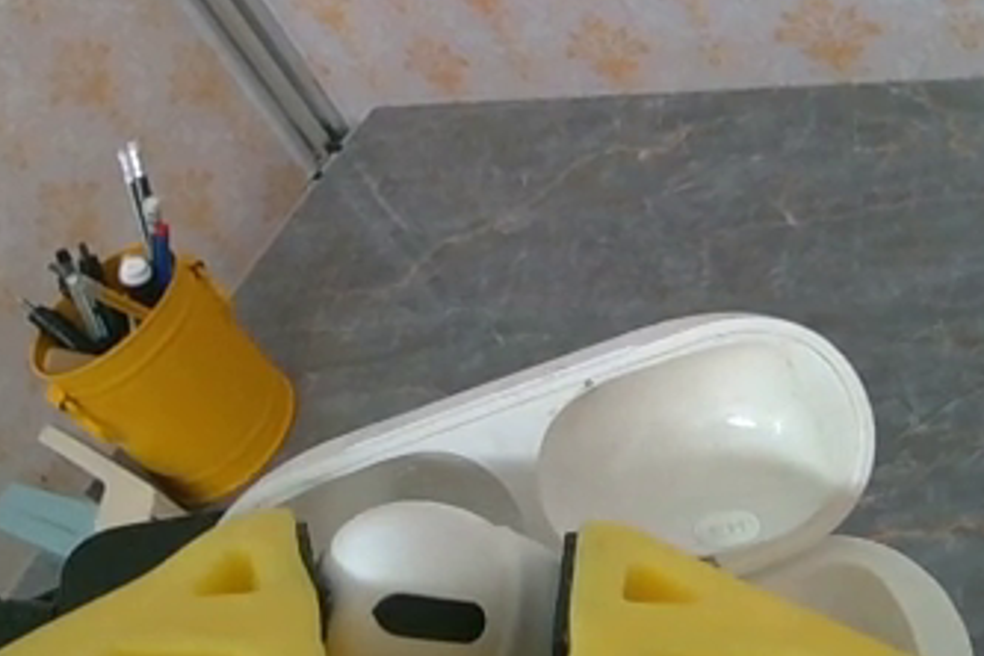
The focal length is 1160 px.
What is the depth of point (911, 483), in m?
0.442
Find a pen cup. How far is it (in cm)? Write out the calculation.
Location: (169, 382)
Opposite edges: (102, 439), (246, 335)
Size in pixels = sqrt((246 - 102)^2 + (439 - 335)^2) = 178 px
Real size ≈ 9.1 cm
Distance = focal length * real size / size in pixels = 1160 * 9.1 / 178 = 59.3 cm
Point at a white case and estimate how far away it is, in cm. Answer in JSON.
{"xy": [687, 447], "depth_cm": 10.1}
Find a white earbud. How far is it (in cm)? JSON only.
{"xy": [438, 616], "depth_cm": 7.9}
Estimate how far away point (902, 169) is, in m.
0.567
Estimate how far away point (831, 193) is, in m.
0.580
